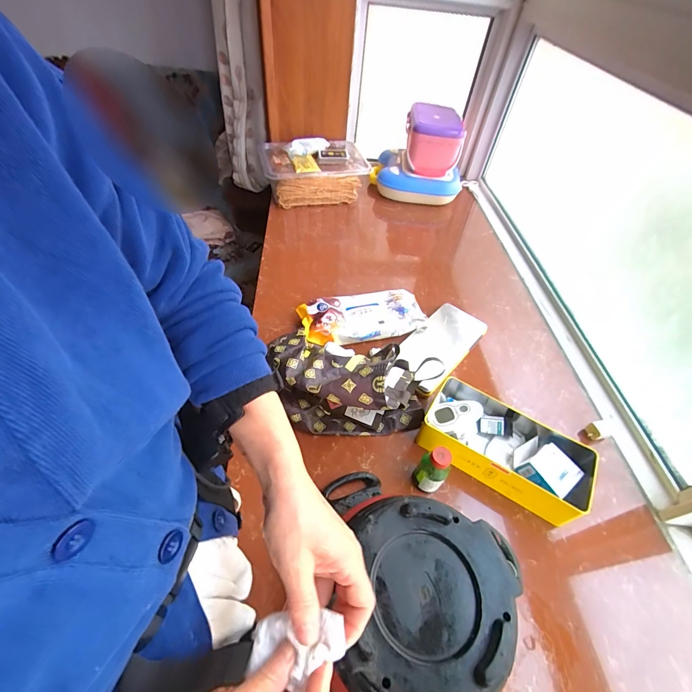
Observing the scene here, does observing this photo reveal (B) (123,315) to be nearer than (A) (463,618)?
Yes

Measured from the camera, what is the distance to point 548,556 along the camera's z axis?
536 millimetres

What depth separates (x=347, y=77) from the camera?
3.681 feet

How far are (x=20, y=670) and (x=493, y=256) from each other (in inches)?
45.22

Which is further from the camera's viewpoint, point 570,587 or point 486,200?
point 486,200

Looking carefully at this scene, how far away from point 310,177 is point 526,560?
3.566ft

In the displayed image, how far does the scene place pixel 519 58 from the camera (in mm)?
1114

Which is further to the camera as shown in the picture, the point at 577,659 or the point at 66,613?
the point at 577,659

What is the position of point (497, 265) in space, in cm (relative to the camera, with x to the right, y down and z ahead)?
(43.8, -23.2, 101.9)

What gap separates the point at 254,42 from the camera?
43.86 inches

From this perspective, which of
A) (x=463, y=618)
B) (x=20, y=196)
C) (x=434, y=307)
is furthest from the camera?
(x=434, y=307)

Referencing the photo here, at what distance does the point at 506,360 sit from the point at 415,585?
55.5 cm

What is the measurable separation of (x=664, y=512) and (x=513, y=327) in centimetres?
43.5

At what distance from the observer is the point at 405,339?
79.8 cm

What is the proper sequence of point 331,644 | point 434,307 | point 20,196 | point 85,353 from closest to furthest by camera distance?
point 20,196 → point 85,353 → point 331,644 → point 434,307

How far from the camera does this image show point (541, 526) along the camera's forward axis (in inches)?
22.20

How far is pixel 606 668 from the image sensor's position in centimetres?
45.5

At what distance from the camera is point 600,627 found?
0.483 m

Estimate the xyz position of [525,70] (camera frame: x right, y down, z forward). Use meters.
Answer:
(0.570, -0.876, 1.118)

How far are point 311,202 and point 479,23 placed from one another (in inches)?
30.15

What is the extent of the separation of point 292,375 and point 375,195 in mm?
989

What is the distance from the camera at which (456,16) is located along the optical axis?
1050 mm

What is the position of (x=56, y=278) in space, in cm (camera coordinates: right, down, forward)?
(-15.2, -3.6, 18.5)
